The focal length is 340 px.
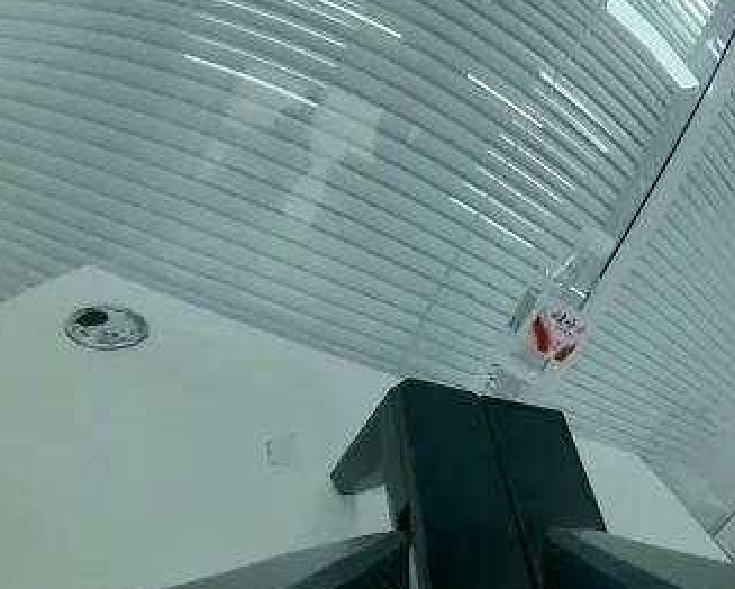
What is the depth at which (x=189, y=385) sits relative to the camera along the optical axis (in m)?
0.265

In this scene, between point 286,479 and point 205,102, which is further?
point 205,102

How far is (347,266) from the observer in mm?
376

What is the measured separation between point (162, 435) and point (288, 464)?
89mm

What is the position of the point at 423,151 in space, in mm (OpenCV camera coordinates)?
(51, -146, 342)

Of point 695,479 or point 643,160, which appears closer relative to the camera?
point 643,160

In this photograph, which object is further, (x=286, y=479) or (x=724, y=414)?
(x=724, y=414)

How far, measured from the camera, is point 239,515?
0.588 ft

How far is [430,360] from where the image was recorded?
40.6 cm

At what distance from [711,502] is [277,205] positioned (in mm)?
1096

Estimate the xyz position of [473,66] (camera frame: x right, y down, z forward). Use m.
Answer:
(0.090, -0.235, 0.313)

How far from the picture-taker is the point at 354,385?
0.341 metres

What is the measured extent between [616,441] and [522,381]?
351 mm

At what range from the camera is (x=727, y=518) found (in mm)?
445

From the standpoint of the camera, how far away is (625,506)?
0.271 meters

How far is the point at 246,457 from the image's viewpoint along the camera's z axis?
0.727 feet

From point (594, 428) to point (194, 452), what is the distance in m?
0.524
